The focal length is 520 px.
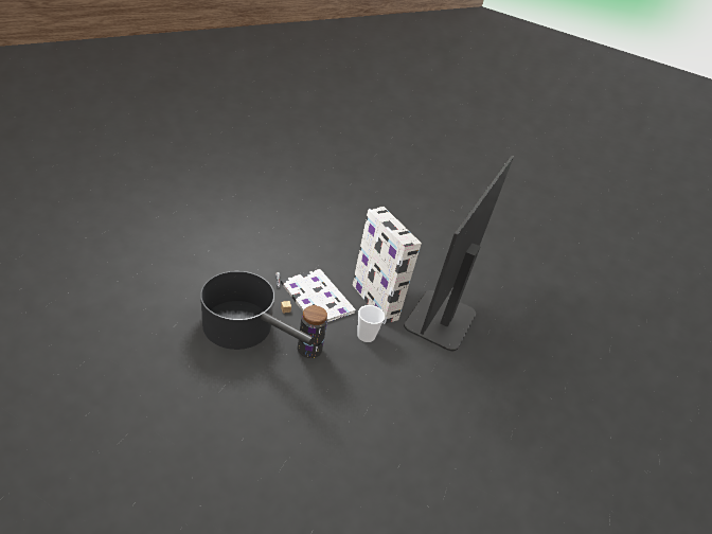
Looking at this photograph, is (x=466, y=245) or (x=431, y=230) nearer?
(x=466, y=245)

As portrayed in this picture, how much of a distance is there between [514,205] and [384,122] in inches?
34.93

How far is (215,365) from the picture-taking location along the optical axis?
4.405ft

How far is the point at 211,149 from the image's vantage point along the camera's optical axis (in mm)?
2267

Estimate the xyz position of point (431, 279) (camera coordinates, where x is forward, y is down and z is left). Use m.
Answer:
(1.787, 0.041, -0.253)

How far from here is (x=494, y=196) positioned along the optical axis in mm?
1513

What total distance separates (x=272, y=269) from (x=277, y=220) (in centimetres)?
28.8

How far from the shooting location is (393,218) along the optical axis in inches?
58.99

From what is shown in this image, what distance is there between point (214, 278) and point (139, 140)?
3.727 feet

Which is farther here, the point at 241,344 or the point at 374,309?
the point at 374,309

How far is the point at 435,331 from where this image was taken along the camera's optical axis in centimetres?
157.4

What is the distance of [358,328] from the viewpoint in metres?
1.49

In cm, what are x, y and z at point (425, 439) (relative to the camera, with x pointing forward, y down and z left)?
(128.1, 41.6, -16.6)

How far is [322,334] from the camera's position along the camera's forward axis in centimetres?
137.1

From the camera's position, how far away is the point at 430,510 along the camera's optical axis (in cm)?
114.2

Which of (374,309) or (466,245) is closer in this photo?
(466,245)

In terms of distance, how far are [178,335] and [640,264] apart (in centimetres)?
170.4
